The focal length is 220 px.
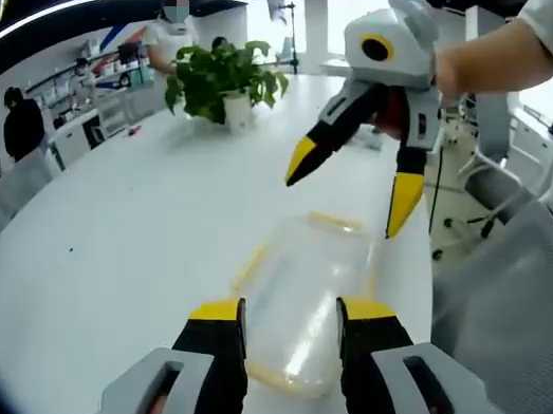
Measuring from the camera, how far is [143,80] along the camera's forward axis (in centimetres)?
282.1

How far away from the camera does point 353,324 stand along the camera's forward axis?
8.0 cm

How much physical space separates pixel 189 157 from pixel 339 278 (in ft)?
1.521

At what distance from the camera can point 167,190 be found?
1.420 ft

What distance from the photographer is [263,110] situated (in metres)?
0.812

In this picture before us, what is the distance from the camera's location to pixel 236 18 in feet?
13.972

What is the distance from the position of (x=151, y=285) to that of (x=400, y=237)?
1.198 feet

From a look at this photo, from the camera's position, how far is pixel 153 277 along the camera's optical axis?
0.272 m

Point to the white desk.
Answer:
(127, 225)

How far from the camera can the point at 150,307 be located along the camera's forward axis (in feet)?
0.771

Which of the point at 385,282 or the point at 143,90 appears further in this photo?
the point at 143,90

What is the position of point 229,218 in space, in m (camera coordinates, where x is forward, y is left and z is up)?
(0.360, 0.076, -0.018)

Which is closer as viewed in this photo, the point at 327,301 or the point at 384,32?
the point at 384,32

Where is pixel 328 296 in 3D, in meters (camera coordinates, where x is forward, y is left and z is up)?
(0.244, -0.059, -0.105)

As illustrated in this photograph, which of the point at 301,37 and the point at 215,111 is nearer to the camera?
the point at 215,111

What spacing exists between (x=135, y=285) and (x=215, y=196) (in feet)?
0.706

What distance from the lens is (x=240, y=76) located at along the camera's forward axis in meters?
0.551

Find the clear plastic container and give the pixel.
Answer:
[301,304]

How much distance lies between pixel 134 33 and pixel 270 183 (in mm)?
5825

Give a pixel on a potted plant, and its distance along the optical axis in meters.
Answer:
(224,82), 0.540 meters
